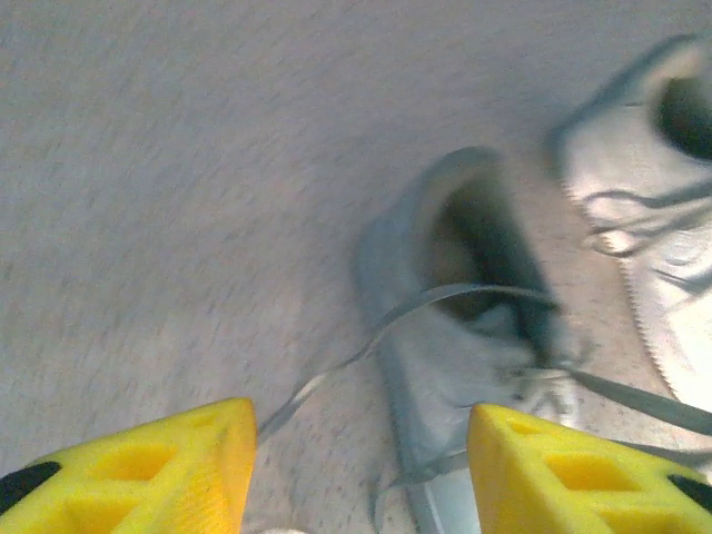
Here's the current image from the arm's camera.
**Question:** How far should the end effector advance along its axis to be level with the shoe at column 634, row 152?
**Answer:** The shoe at column 634, row 152 is 237 mm ahead.

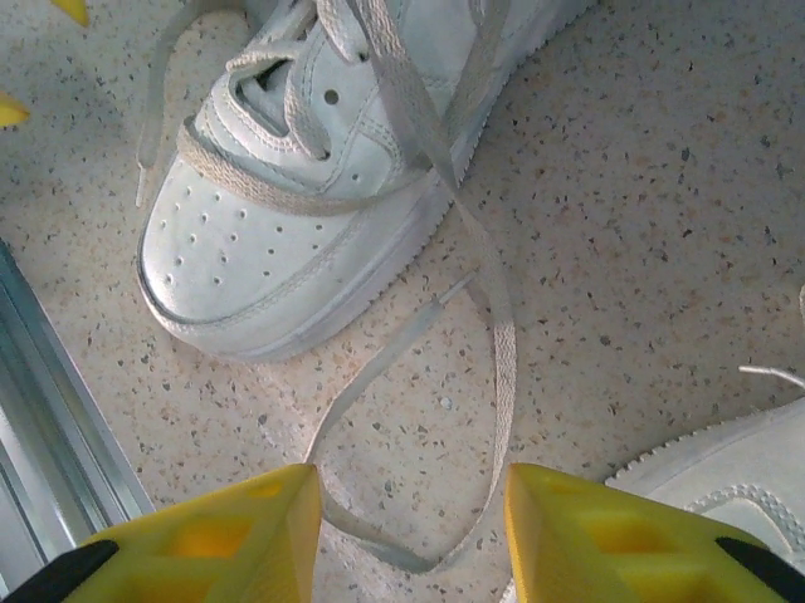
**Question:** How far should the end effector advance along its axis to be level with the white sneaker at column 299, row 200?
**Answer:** The white sneaker at column 299, row 200 is 71 mm ahead.

